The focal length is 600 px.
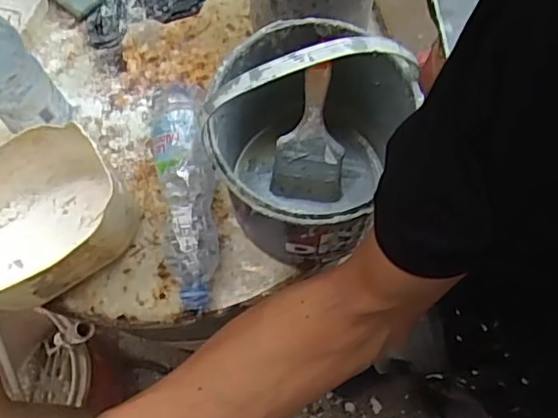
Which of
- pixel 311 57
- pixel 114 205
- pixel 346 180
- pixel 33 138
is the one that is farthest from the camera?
pixel 346 180

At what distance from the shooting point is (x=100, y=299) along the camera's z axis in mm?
659

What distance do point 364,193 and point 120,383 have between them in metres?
1.014

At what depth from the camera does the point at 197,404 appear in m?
0.410

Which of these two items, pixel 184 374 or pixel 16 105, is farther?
pixel 16 105

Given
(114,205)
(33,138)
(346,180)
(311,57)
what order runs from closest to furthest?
(311,57)
(114,205)
(33,138)
(346,180)

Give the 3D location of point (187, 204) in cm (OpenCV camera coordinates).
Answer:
(-9.5, -0.5, 61.9)

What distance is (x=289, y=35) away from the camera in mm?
535

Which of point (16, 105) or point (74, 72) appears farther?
point (74, 72)

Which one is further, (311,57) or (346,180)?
(346,180)

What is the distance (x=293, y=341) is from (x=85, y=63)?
0.485 metres

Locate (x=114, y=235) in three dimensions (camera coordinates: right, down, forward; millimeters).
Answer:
(-160, 26, 583)

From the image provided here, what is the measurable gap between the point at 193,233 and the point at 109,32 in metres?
0.294

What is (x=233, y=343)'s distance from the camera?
0.422m

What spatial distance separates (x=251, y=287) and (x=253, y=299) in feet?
0.046

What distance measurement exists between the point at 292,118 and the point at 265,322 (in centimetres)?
32.7

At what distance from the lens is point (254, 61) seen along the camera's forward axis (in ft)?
1.794

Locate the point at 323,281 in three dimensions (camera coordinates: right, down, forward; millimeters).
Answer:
(32, 51, 422)

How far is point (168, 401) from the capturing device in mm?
410

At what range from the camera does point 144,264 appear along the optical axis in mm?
665

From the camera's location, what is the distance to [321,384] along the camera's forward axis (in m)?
0.421

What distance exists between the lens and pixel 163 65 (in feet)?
2.390

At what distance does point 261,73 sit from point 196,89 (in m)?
0.272
